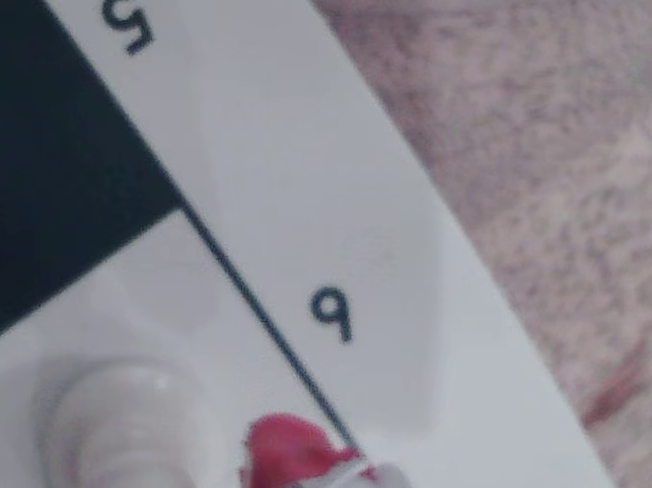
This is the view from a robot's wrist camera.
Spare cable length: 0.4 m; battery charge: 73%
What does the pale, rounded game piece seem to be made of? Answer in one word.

Plastic

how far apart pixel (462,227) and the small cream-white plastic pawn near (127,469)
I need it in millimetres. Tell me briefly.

roughly 46 mm

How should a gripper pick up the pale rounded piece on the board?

Grip it gently around its sides and lift it straight up so it doesn't tip over.

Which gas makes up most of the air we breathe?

Nitrogen

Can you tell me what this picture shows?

It is a blurry close-up of the edge of a black and white game board marked with the numbers 5 and 6, with a pale rounded piece and a red-tipped object at the bottom and a mottled pinkish surface beyond the board.

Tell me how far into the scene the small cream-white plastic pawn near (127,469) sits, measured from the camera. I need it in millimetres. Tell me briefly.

Around 99 mm.

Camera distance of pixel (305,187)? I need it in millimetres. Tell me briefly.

Pixel (305,187) sits about 120 mm away.

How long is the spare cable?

The spare cable is 0.4 m long.

